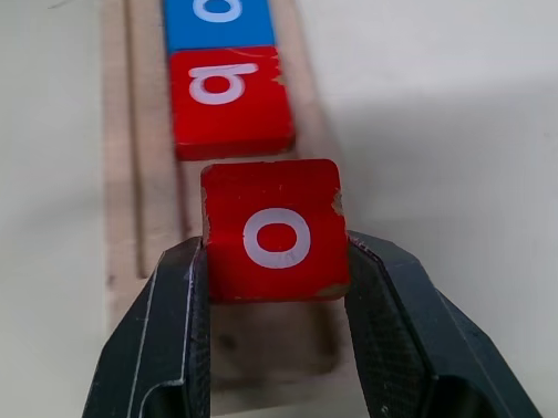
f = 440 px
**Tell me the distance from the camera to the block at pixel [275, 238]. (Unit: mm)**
91 millimeters.

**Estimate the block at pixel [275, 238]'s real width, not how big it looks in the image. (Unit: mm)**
29 millimeters.

